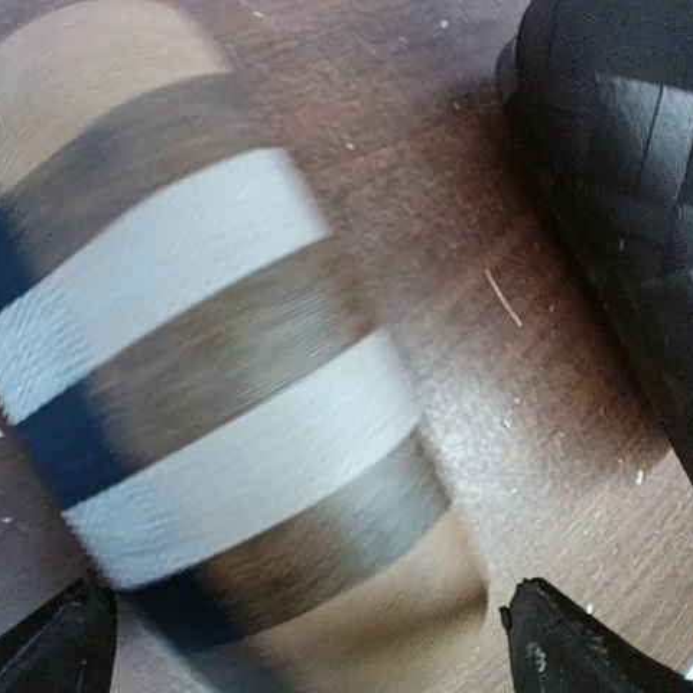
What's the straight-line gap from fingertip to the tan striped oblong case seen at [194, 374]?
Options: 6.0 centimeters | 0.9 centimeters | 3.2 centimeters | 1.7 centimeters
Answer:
6.0 centimeters
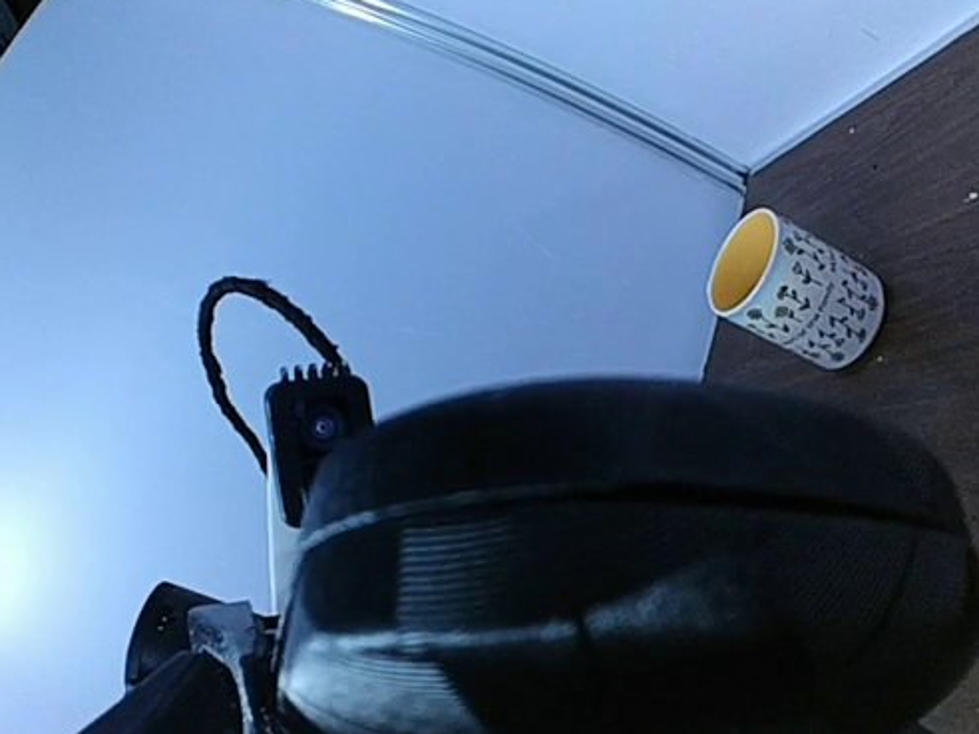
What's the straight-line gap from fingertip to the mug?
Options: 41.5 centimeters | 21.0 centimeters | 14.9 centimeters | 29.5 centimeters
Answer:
41.5 centimeters
